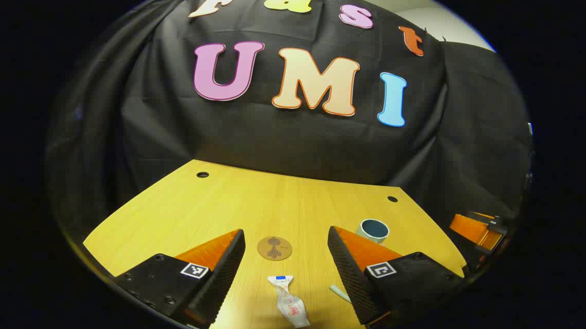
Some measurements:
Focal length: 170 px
Prompt: how far away is the coaster at pixel (274, 248) from the camera in this shot
(Unit: mm) Just the number.
Response: 332

Prompt: As seen in the photo, which lies farther from the camera: the desktop at pixel (174, 214) or the point at (325, 109)?
Response: point at (325, 109)

Prompt: State how much farther from the camera the point at (199, 155) is than the point at (319, 89). (Unit: mm) Just the number.
Response: 98

Prompt: What's the distance from my viewpoint to the point at (322, 84) in mm? Just the number.
Response: 568

